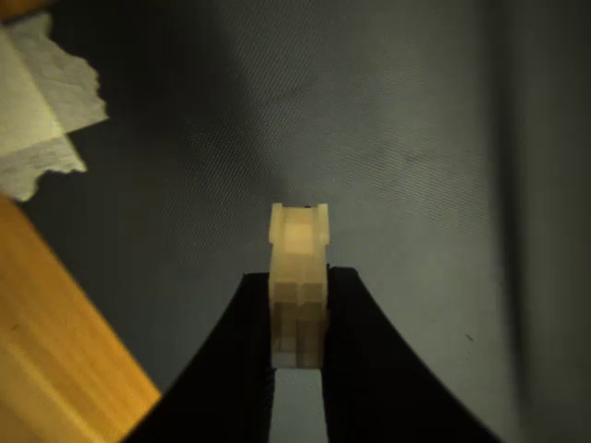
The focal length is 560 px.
**Question:** Estimate depth: the grey mat @ x=416, y=167. Write "not visible" for anything that's not in the picture.
**Answer:** 19.6 centimeters

